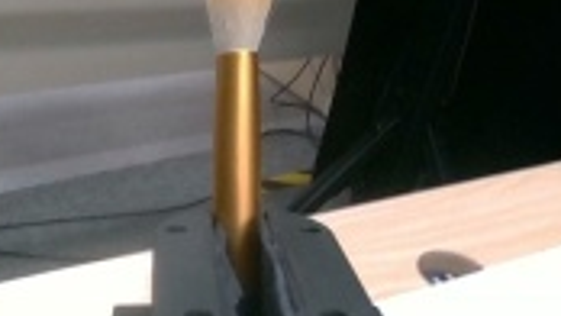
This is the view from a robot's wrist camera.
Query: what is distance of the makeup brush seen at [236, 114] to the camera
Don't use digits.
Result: eleven centimetres
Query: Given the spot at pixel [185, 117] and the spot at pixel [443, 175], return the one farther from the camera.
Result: the spot at pixel [185, 117]
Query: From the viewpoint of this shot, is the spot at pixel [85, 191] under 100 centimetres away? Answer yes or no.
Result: no
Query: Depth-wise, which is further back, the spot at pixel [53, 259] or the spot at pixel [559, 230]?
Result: the spot at pixel [53, 259]
